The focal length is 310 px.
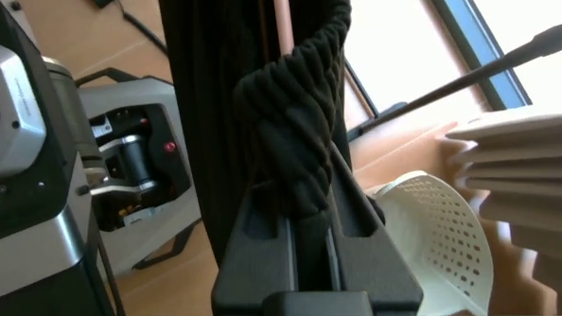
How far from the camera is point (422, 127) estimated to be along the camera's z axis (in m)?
1.16

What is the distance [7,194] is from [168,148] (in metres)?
0.62

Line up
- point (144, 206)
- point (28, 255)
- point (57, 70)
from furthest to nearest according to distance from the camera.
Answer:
point (144, 206) > point (57, 70) > point (28, 255)

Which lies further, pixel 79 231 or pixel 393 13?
pixel 393 13

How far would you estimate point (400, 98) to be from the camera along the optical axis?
1143mm

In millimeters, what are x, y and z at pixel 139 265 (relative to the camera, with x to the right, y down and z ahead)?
(-431, 327, 913)

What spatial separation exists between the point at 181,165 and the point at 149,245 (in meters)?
0.24

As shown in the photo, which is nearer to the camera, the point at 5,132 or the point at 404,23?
the point at 5,132

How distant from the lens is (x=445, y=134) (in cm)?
116.1

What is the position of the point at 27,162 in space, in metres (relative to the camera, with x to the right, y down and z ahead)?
(-0.263, 0.004, 0.306)

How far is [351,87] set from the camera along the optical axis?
3.754 ft

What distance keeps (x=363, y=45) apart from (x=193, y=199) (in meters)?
0.82

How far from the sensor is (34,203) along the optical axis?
297mm

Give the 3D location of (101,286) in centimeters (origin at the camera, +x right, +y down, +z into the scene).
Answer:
(-16.8, 12.0, 27.9)

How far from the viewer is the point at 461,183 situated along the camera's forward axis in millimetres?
1171

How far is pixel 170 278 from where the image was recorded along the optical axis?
109.5 cm

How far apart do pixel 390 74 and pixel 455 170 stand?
1.434 ft

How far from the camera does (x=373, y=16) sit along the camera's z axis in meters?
1.15

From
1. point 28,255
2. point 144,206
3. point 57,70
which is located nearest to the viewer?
point 28,255

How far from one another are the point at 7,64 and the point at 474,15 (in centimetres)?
140.8

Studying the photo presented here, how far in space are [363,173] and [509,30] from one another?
0.79 meters

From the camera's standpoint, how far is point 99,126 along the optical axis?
896mm

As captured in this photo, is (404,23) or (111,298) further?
(404,23)
